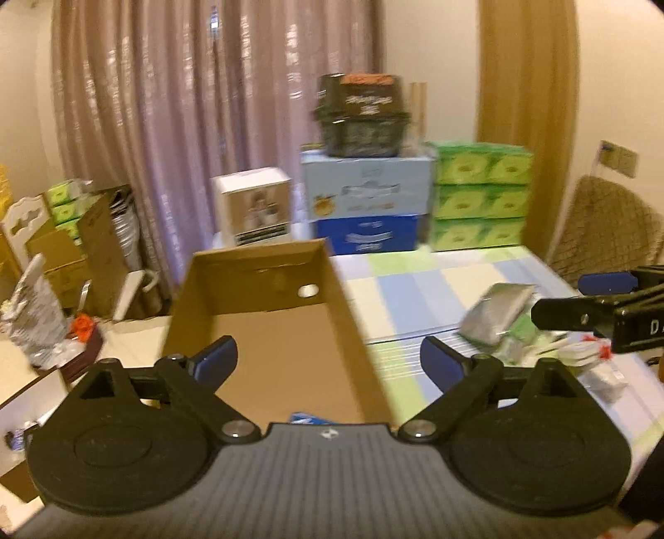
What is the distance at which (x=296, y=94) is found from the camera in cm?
132.6

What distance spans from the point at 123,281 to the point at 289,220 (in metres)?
0.98

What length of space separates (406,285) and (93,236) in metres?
1.05

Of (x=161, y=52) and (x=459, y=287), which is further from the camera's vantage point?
(x=161, y=52)

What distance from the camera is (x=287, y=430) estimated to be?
6.0cm

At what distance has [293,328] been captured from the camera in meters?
0.48

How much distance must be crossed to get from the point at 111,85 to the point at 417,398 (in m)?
1.76

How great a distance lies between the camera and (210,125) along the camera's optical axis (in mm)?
1304

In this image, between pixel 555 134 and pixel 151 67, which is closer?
pixel 555 134

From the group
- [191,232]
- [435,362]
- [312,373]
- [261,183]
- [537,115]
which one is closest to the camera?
[435,362]

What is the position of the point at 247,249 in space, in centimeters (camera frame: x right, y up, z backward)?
(-12.4, 2.1, -45.7)

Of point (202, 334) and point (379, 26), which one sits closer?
point (202, 334)

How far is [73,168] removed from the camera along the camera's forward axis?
1.24m

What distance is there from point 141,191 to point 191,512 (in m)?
1.66

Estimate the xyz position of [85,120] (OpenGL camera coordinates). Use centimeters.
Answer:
(-131.8, 77.5, -114.1)

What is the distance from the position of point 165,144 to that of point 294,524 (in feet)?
5.40

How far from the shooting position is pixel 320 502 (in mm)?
40

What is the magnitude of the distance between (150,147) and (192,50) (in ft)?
1.73

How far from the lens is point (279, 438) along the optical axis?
5.7cm

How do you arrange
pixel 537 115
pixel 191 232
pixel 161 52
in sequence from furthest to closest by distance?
pixel 191 232 → pixel 161 52 → pixel 537 115

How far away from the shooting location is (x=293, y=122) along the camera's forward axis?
140.1cm

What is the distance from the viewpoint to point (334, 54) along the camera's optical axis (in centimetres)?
126.8

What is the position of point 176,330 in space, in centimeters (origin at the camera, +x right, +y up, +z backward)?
(-18.0, -7.8, -32.6)
